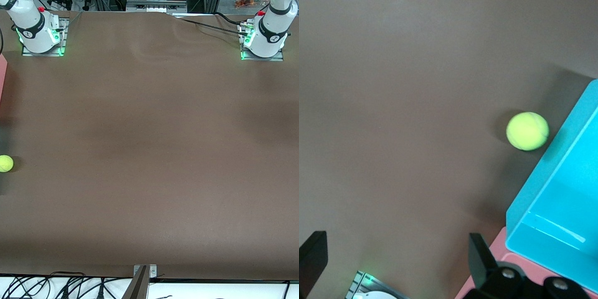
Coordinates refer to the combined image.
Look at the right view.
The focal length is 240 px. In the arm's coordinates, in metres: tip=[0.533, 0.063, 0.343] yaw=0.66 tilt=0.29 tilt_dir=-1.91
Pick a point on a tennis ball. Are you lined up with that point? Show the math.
Tennis ball: pixel (527, 131)
Going straight down, the gripper lands at: (450, 134)
Error right in the picture ≈ 0.135 m
Error up in the picture ≈ 0.021 m
Picture right, in the arm's axes = (cos(yaw), sin(yaw)) = (cos(0.66), sin(0.66)) = (0.790, 0.613)
Picture up, in the arm's axes = (-sin(yaw), cos(yaw)) = (-0.613, 0.790)
Move = error right × picture right + error up × picture up = 0.135 × (0.790, 0.613) + 0.021 × (-0.613, 0.790) = (0.094, 0.099) m
Target = tip + move = (0.533, 0.063) + (0.094, 0.099) = (0.627, 0.162) m
Length of the move = √(0.094² + 0.099²) = 0.137 m
Lined up (within 0.02 m)? 0.137 ≥ 0.02, so no
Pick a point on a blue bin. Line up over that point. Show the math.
Blue bin: pixel (564, 205)
Going straight down, the gripper lands at: (450, 134)
Error right in the picture ≈ 0.229 m
Error up in the picture ≈ -0.134 m
Picture right, in the arm's axes = (cos(yaw), sin(yaw)) = (cos(0.66), sin(0.66)) = (0.790, 0.613)
Picture up, in the arm's axes = (-sin(yaw), cos(yaw)) = (-0.613, 0.790)
Move = error right × picture right + error up × picture up = 0.229 × (0.790, 0.613) + (-0.134) × (-0.613, 0.790) = (0.263, 0.035) m
Target = tip + move = (0.533, 0.063) + (0.263, 0.035) = (0.796, 0.098) m
Length of the move = √(0.263² + 0.035²) = 0.265 m
Lined up before moving (within 0.02 m)? 0.265 ≥ 0.02, so no
